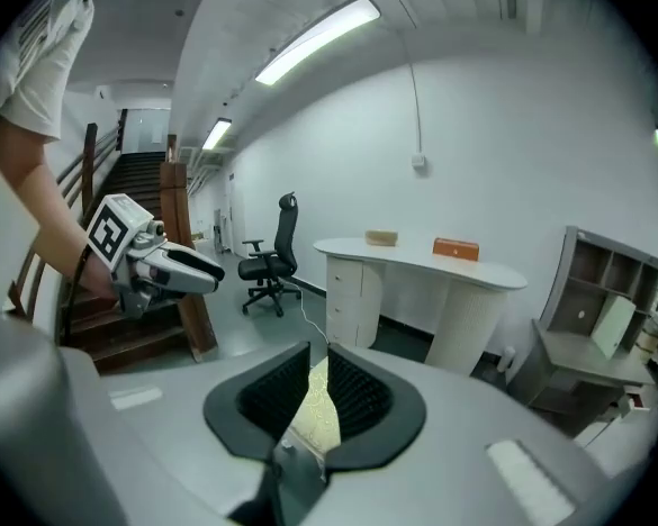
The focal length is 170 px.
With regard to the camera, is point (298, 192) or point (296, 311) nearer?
point (296, 311)

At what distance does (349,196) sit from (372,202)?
24.6cm

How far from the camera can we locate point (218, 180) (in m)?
3.958

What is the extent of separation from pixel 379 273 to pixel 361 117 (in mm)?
1316

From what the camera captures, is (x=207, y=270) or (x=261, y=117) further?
(x=261, y=117)

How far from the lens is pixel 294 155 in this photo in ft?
5.930

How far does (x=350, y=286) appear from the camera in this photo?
99.6 centimetres

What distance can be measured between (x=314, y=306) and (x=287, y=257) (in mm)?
594

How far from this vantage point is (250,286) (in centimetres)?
222.1

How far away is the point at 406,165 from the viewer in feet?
3.542

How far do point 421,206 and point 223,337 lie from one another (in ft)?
6.121

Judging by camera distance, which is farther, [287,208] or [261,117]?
[261,117]

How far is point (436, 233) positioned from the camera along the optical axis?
106.4cm

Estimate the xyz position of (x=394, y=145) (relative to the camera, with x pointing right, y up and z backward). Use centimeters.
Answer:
(50.1, 88.1, -109.0)

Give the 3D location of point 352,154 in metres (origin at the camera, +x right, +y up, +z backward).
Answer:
(0.216, 0.949, -1.333)

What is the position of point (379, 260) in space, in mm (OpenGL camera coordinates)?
(247, 13, -811)

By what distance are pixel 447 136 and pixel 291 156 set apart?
166.0 centimetres

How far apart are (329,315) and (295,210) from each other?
1.005 m

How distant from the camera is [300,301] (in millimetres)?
1864

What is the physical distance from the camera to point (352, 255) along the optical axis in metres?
0.866

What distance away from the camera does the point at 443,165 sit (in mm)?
919

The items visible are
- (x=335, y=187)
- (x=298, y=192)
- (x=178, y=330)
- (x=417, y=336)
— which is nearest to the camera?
(x=178, y=330)

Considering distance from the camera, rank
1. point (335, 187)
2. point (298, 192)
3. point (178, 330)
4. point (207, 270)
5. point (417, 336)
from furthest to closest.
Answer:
point (298, 192) → point (335, 187) → point (417, 336) → point (178, 330) → point (207, 270)
